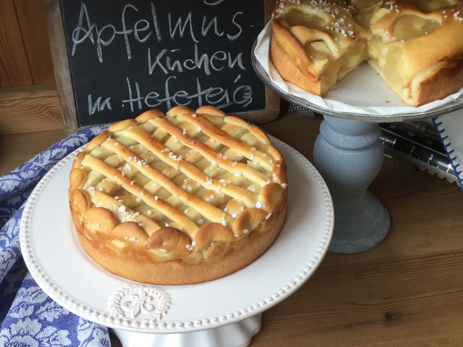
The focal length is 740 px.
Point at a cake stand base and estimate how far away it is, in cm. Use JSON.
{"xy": [352, 181], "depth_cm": 83.6}
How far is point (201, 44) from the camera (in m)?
0.912
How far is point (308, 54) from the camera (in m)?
0.750
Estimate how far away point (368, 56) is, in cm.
81.0
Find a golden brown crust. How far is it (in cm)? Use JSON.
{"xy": [177, 195], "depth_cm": 71.5}
